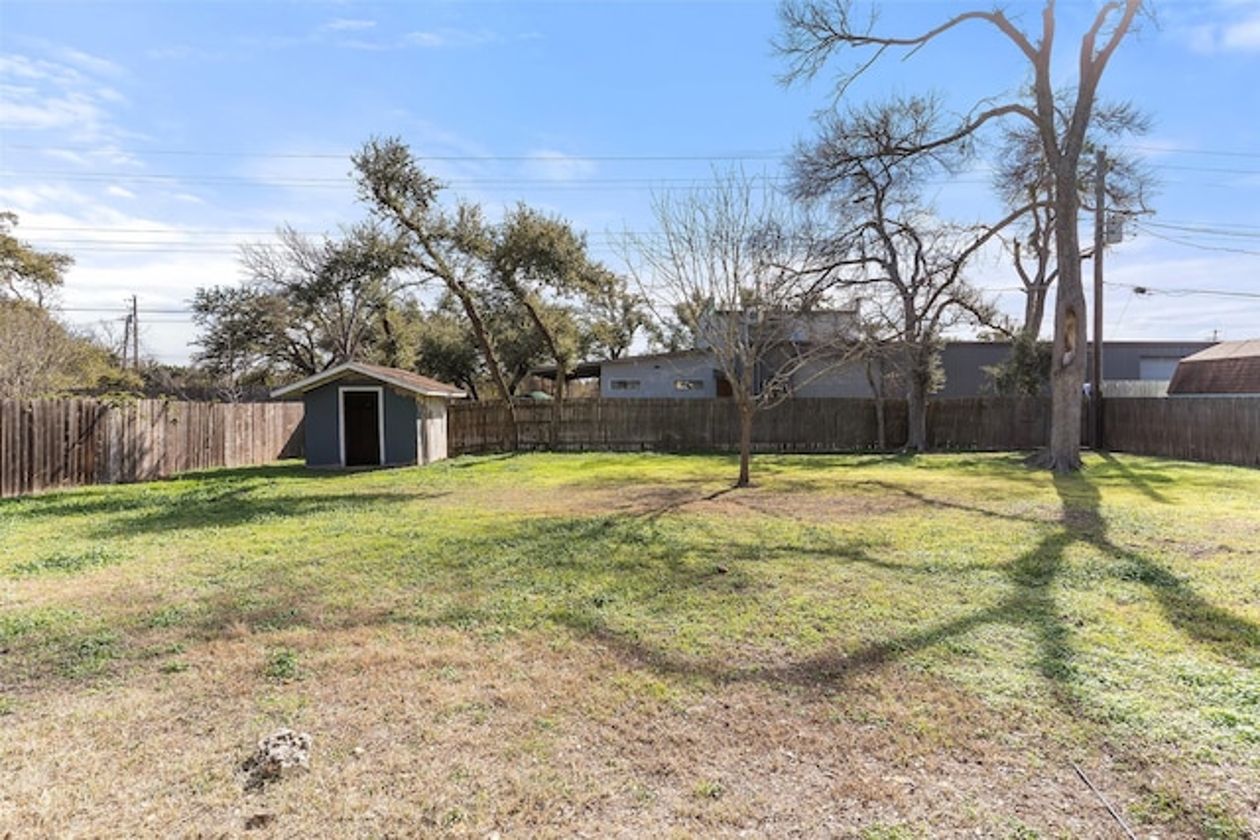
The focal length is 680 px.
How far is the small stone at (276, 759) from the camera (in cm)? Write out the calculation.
Edge pixels: (240, 770), (312, 741)
Real size ≈ 30.4 cm
Size in pixels = √((312 − 240)² + (770 − 741)²) = 78 px
Depth = focal length × real size / size in pixels = 680 × 30.4 / 78 = 265.0 cm
